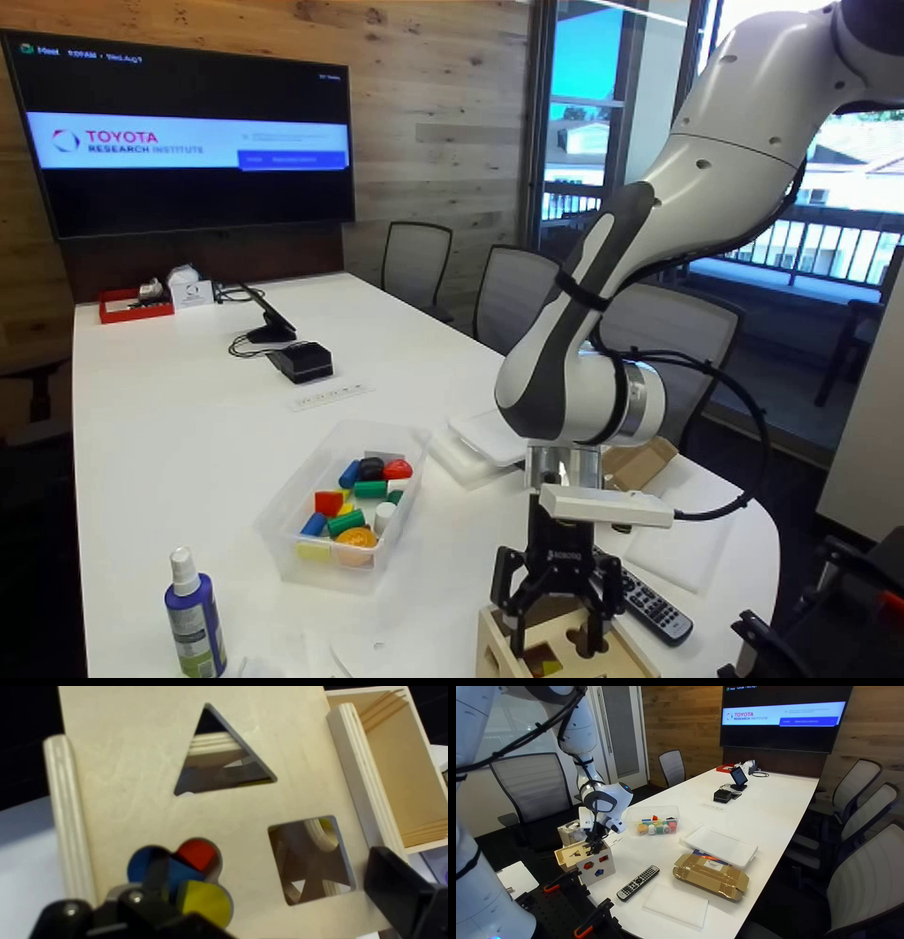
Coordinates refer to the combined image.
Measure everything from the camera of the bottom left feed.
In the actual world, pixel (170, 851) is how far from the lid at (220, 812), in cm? approximately 2.7 centimetres
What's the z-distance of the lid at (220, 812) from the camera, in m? approximately 0.156 metres
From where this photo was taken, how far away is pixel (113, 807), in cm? approximately 14.3 centimetres
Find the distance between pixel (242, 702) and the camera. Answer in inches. approximately 6.7 inches
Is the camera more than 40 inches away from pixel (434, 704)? yes
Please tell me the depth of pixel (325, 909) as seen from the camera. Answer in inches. approximately 6.3 inches
